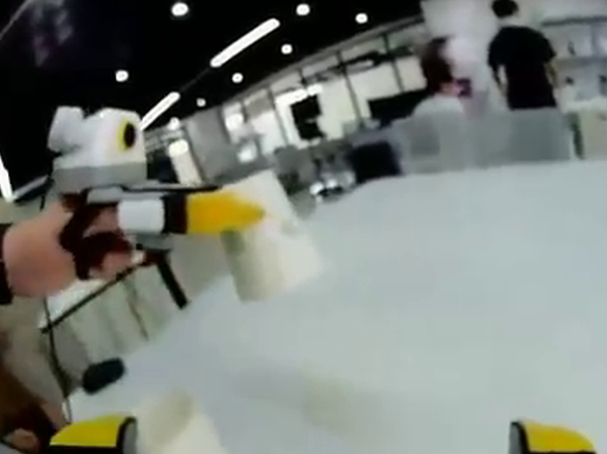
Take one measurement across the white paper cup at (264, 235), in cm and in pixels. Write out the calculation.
Real span ≈ 5.8 cm
Opposite edges: (225, 255), (297, 219)
Span in pixels = √((297 - 225)² + (255 - 219)²) = 80 px
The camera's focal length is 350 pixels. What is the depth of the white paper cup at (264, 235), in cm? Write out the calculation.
Depth = focal length · real span / span in pixels = 350 · 5.8 / 80 = 25.4 cm
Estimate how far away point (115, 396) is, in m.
0.486
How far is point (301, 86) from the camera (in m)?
5.658
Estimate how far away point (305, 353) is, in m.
0.452
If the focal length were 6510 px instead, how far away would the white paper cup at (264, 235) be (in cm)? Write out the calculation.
Depth = focal length · real span / span in pixels = 6510 · 5.8 / 80 = 472.0 cm
